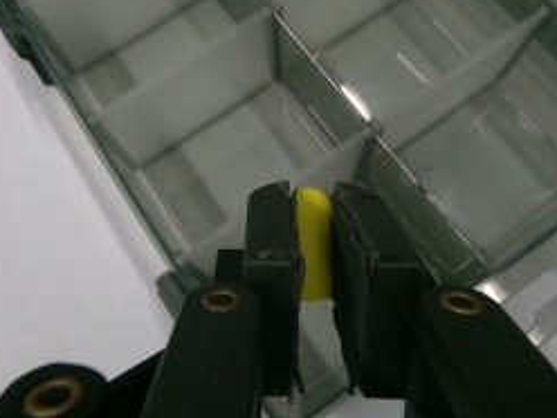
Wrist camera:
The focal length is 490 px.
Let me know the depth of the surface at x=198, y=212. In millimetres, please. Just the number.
169
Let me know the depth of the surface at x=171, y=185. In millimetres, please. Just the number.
172
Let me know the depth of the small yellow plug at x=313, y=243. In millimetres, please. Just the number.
95
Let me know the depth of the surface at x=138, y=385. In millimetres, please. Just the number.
63
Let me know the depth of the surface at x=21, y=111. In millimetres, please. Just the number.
183
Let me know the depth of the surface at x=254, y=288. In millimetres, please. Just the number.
75
